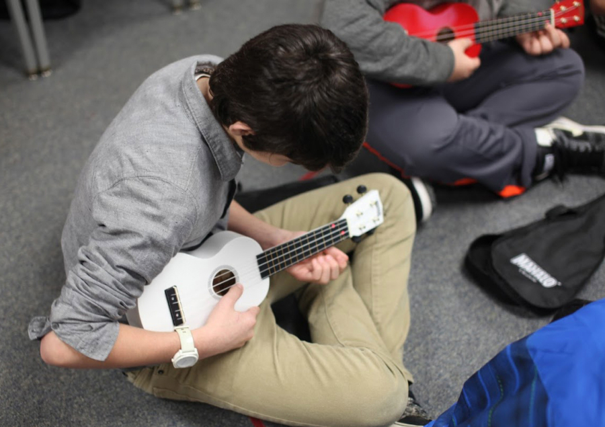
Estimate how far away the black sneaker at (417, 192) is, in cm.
140.4
